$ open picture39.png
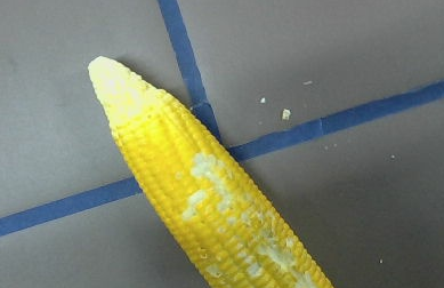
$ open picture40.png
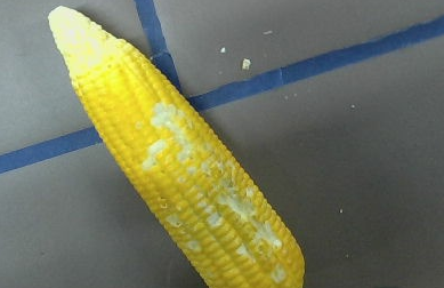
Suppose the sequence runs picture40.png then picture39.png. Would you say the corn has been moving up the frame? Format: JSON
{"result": "no"}
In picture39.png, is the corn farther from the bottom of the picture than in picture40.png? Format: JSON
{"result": "no"}
